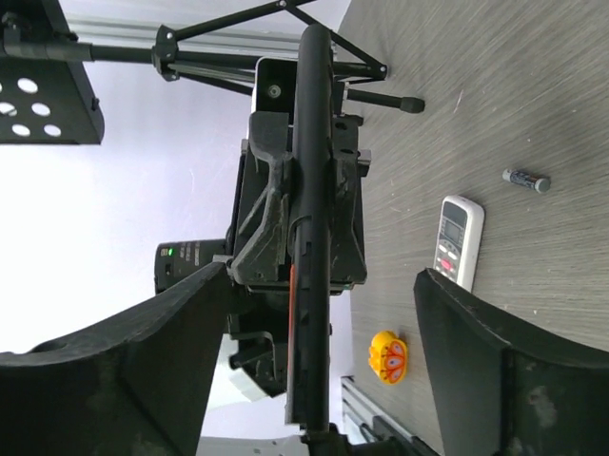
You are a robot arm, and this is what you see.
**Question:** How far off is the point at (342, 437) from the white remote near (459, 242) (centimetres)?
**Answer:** about 31.3 centimetres

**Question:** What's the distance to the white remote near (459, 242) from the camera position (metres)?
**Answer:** about 0.378 metres

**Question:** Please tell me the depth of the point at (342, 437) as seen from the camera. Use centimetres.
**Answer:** about 52.7 centimetres

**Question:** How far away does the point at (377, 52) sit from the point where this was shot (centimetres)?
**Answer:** about 62.3 centimetres

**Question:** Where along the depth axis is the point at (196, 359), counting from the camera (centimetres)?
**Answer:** about 11.7 centimetres

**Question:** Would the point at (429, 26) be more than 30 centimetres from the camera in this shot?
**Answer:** yes

